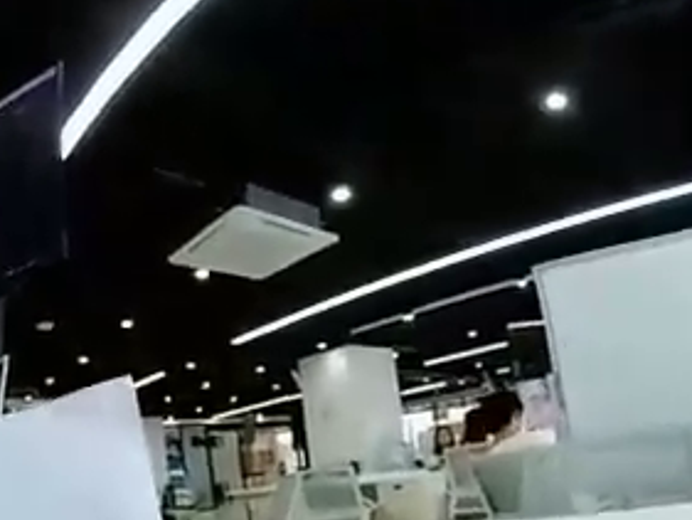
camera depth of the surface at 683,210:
421.4 centimetres.
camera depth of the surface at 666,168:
365.2 centimetres.
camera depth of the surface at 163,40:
193.4 centimetres.
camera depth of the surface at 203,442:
513.6 centimetres.
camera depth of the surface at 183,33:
247.1 centimetres.
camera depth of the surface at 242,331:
554.2 centimetres.
